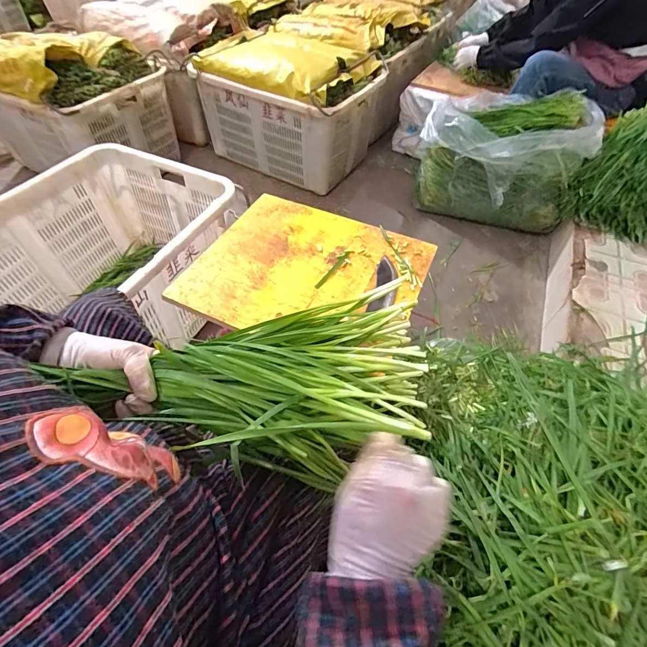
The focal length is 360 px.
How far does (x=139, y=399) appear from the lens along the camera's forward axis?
35.1 cm

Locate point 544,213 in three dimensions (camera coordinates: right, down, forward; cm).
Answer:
(80.1, -40.1, 132.3)

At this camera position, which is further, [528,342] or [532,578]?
[528,342]

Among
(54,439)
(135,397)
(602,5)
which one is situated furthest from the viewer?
(602,5)

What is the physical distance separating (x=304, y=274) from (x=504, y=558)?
0.52 meters

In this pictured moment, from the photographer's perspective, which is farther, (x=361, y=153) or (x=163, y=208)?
(x=361, y=153)

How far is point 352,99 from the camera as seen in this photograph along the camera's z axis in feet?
4.49

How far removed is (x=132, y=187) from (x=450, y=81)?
4.804 feet

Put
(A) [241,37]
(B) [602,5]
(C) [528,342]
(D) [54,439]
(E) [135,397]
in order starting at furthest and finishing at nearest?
(A) [241,37] → (B) [602,5] → (C) [528,342] → (E) [135,397] → (D) [54,439]

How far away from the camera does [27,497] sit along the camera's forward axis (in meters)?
0.16

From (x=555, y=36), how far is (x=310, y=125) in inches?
38.69

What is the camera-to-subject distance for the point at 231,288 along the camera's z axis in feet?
2.19

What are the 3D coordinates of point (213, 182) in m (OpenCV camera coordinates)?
(-0.303, -0.387, 1.001)

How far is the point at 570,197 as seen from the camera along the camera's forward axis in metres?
1.21

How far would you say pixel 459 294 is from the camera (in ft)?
4.07

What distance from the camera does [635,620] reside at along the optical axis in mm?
416

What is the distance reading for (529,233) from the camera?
146.7cm

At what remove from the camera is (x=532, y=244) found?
1.43 m

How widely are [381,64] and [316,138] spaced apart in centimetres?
47.9

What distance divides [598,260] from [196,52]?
65.73 inches

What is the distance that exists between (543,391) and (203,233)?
2.644 feet

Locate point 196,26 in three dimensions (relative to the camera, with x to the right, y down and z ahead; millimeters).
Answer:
(-557, -1298, 1593)

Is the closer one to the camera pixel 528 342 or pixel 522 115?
pixel 528 342
